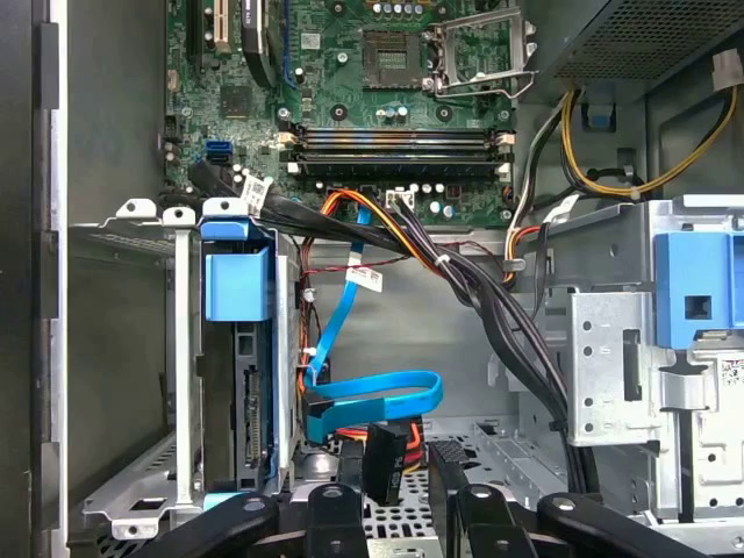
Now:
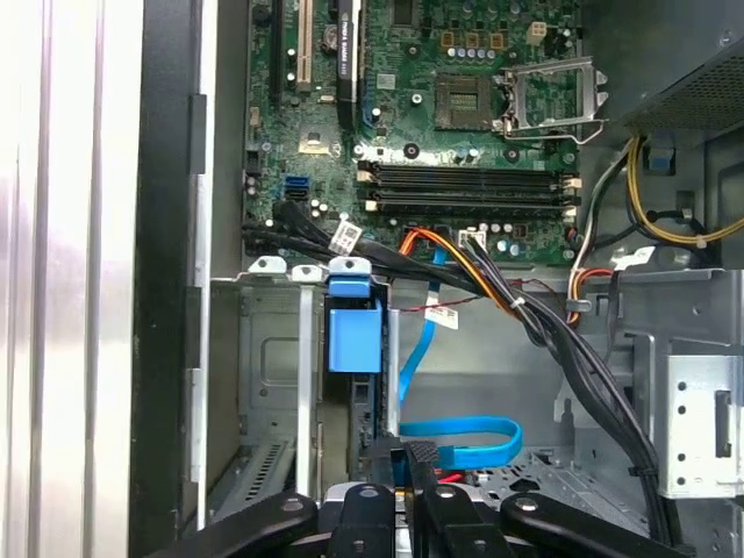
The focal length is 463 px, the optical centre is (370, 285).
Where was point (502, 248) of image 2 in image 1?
[435, 209]
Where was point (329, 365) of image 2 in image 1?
[205, 314]
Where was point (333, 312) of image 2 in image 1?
[208, 257]
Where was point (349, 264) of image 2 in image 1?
[224, 205]
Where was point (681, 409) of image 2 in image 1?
[587, 350]
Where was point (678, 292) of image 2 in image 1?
[597, 236]
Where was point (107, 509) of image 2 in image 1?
hidden
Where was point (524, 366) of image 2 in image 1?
[465, 334]
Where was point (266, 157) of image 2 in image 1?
[187, 123]
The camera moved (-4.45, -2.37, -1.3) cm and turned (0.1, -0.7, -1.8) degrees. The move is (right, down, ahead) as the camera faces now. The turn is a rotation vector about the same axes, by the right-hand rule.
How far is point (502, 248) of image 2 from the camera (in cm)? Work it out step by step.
In image 1: (435, 209)
Lens distortion: small
Without the rotation = (435, 209) rotated by (-0.1, 0.7, 1.8) degrees = (443, 212)
Shift in x = 443 − 502 = -59 px
Pixels from centre = 443 − 370 = 73 px
Depth = (focal length × move right − pixels from centre × move ahead) / shift = (463 × (-4.45) − 73 × (-1.3)) / (-59) = (-2060.35 − (-94.9)) / (-59) = -1965.45 / (-59) = 33.3 cm
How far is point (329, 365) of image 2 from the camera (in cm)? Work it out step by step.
In image 1: (205, 314)
Lens distortion: small
Without the rotation = (205, 314) rotated by (-0.1, 0.7, 1.8) degrees = (210, 310)
Shift in x = 210 − 329 = -119 px
Pixels from centre = 210 − 370 = -160 px
Depth = (focal length × move right − pixels from centre × move ahead) / shift = (463 × (-4.45) − (-160) × (-1.3)) / (-119) = (-2060.35 − 208) / (-119) = -2268.35 / (-119) = 19.1 cm
